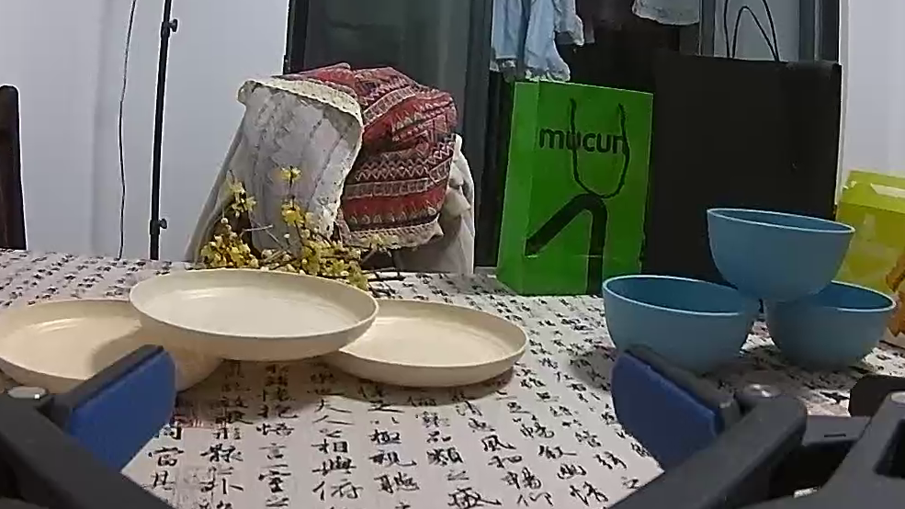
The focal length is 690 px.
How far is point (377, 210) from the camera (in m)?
1.363
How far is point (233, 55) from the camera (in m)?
2.102
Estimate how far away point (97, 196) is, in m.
1.985
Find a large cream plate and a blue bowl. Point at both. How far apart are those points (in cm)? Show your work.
Large cream plate: pixel (230, 314), depth ≈ 54.7 cm
Blue bowl: pixel (689, 322), depth ≈ 51.3 cm
Difference in the image plane ≈ 37.4 cm
Depth difference = 54.7 - 51.3 = 3.4 cm
Straight-line distance = √(difference in the image plane² + depth difference²) = √(37.4² + 3.4²) = 37.6 cm
